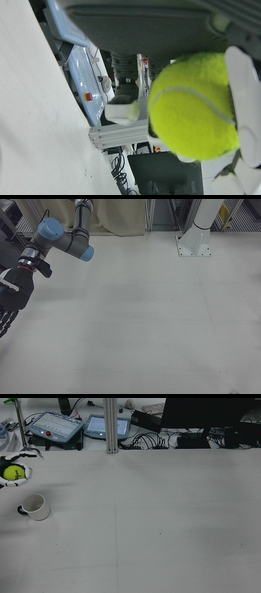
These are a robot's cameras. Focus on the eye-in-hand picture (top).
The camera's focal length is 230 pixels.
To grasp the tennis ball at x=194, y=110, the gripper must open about 0.039 m.
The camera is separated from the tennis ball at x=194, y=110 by 0.098 m.
